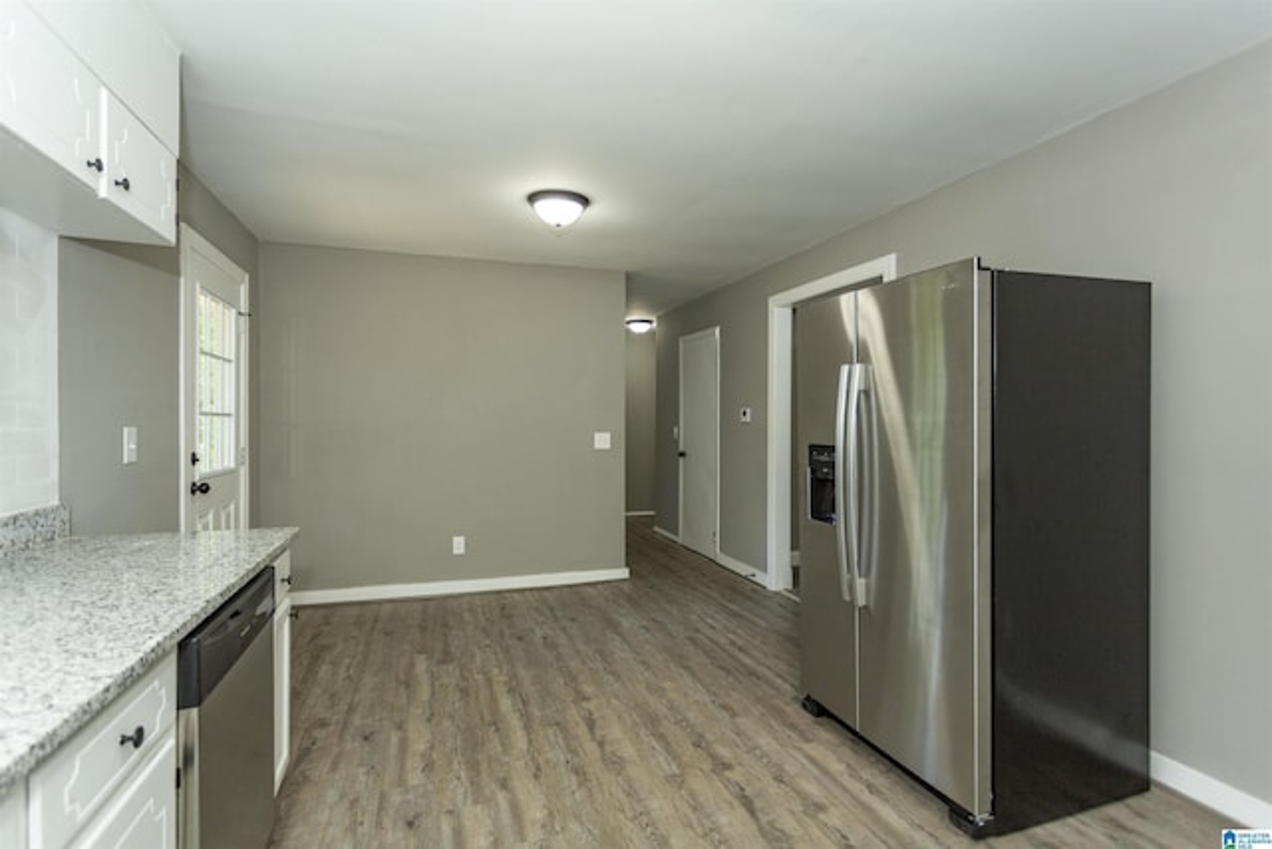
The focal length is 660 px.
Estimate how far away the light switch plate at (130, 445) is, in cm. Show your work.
Opposite edges: (130, 426), (130, 463)
Actual size ≈ 13.9 cm
Apparent size = 463 - 426 = 37 px
Depth = focal length · actual size / apparent size = 660 · 13.9 / 37 = 247.9 cm
